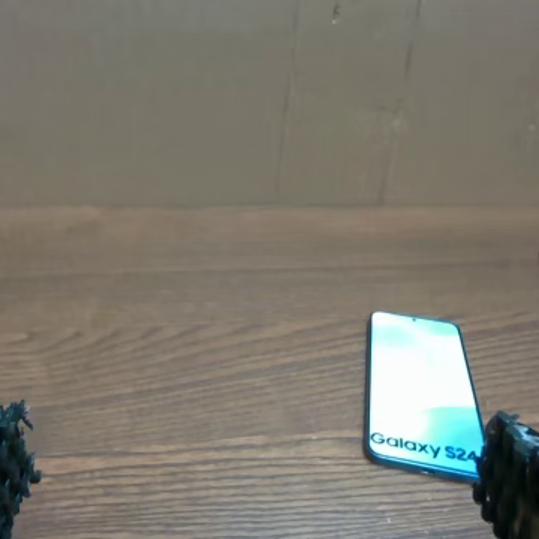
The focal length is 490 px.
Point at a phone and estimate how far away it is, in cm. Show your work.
Position in the image: (424, 419)
Opposite edges: (365, 394), (476, 398)
Span in the image = sqrt((476 - 365)**2 + (398 - 394)**2) = 111 px
Physical span ~ 7.6 cm
Depth = focal length * physical span / span in the image = 490 * 7.6 / 111 = 33.5 cm
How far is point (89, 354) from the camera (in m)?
0.360
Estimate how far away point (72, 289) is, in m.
0.432
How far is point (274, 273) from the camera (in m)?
0.480
